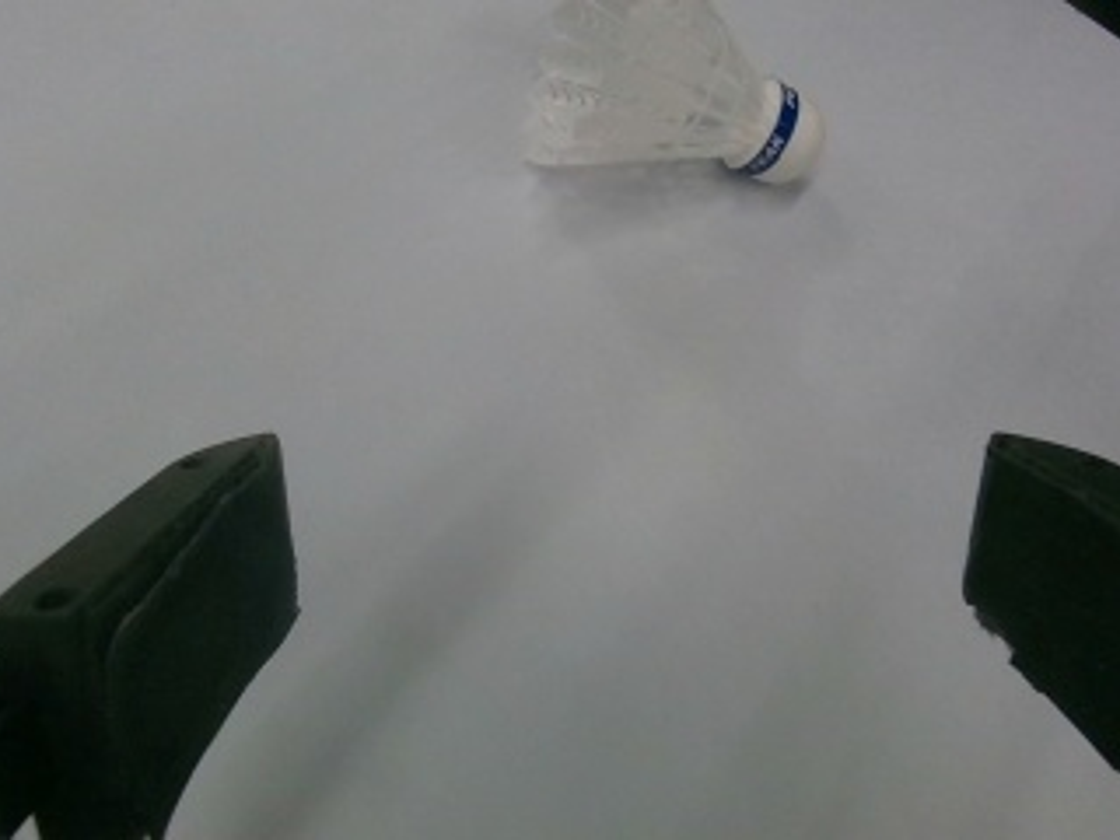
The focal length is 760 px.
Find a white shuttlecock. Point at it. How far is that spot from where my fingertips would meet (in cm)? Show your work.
Where the fingertips would meet: pixel (618, 470), depth ≈ 11.4 cm
White shuttlecock: pixel (649, 96), depth ≈ 19.7 cm
Ahead = object depth − fingertip depth = 19.7 − 11.4 = 8.3 cm
Right of the fingertips ≈ 1.5 cm
Down from the fingertips ≈ -9.2 cm
Straight-line distance = √(ahead² + right² + down²) = √(8.3² + 1.5² + (-9.2)²) = 12.5 cm
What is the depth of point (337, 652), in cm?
15.0
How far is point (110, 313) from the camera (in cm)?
17.0
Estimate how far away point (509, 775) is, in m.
0.15
